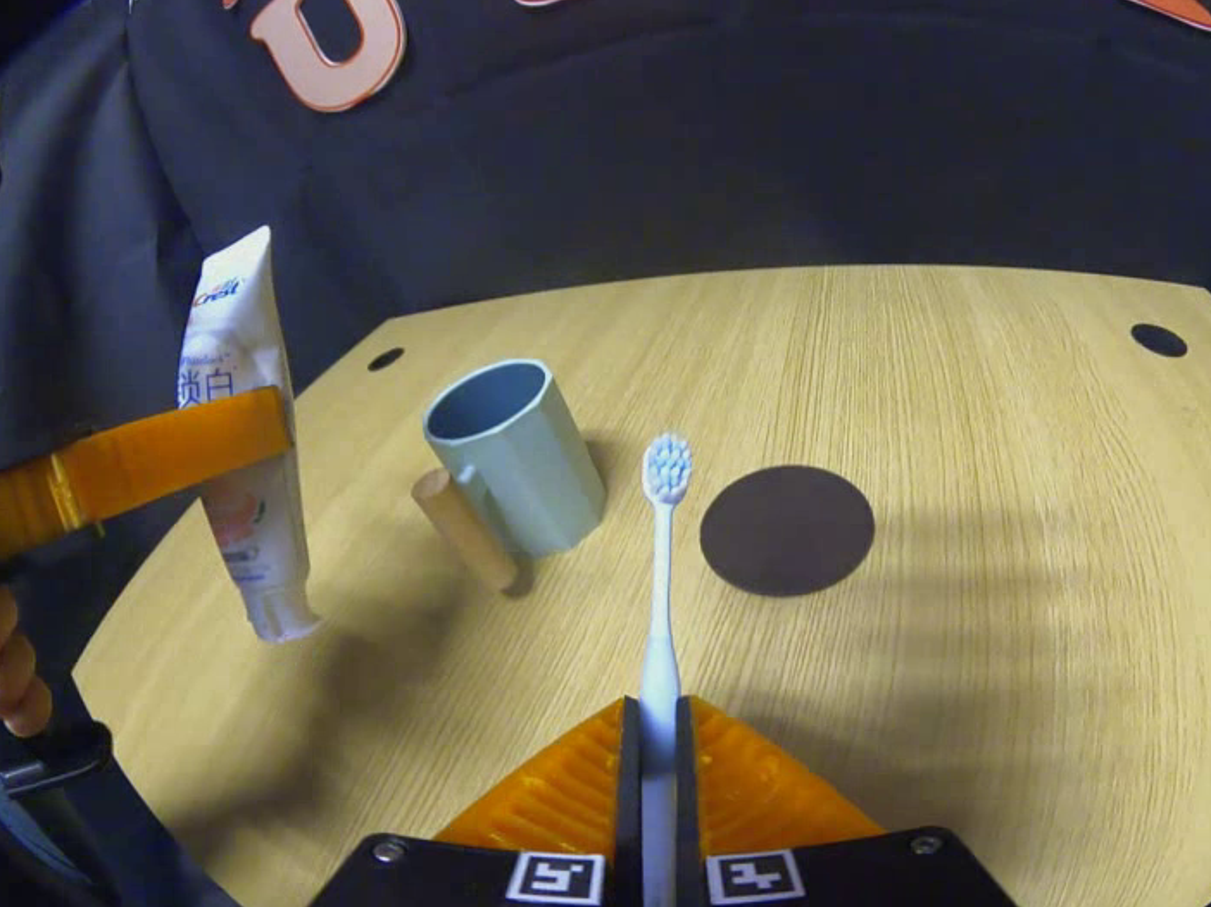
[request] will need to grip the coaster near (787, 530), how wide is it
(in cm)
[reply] approx. 8.9 cm
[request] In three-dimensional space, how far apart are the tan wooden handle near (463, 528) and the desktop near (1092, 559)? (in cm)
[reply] approx. 29.6 cm
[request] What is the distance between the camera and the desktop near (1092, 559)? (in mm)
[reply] approx. 201 mm
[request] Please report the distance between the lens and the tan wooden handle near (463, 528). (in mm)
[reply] approx. 226 mm
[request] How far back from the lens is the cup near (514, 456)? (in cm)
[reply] approx. 25.3 cm
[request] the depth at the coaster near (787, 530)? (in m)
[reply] approx. 0.271 m
